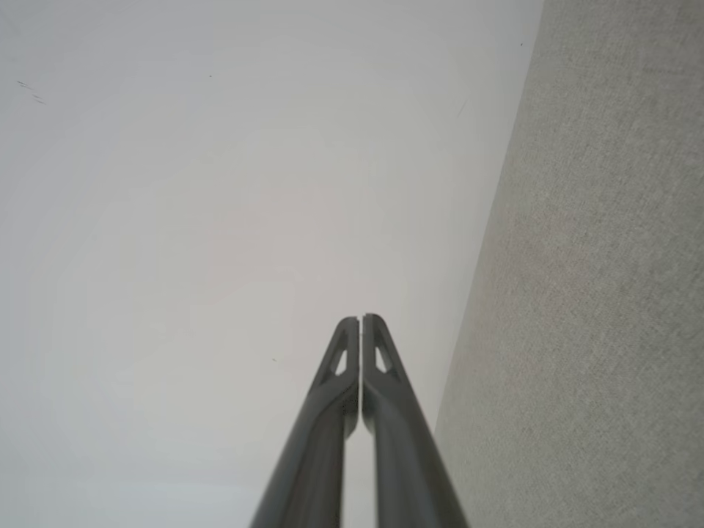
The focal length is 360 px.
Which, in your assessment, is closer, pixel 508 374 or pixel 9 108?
pixel 508 374

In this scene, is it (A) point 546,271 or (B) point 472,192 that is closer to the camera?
(A) point 546,271

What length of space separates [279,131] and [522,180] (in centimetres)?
33.7

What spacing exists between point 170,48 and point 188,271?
32.4 centimetres

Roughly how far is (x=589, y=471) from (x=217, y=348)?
60.5 cm

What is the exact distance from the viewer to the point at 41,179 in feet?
1.688

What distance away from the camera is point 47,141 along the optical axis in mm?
493

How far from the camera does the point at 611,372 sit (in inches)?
7.45

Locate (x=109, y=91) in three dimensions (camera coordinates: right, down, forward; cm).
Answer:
(-31.8, -22.7, 47.1)

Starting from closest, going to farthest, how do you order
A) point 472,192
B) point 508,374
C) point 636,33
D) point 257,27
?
point 636,33 < point 508,374 < point 257,27 < point 472,192

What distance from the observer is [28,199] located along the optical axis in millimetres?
525

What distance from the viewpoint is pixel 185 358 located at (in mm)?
677

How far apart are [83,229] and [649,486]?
2.274 feet

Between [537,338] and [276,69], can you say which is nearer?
[537,338]

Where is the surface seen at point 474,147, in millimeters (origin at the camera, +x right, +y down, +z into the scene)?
(182, -172, 536)

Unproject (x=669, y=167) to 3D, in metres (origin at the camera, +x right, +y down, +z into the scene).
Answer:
(0.143, -0.043, 0.159)

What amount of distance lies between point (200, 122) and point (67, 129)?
18.1cm

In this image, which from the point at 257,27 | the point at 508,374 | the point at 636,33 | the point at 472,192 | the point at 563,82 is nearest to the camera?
the point at 636,33

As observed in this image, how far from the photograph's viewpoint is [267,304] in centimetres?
62.9

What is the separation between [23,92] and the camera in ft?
1.515

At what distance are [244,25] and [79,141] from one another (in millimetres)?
278

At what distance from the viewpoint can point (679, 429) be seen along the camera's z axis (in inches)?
5.88

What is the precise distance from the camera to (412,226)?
0.577m
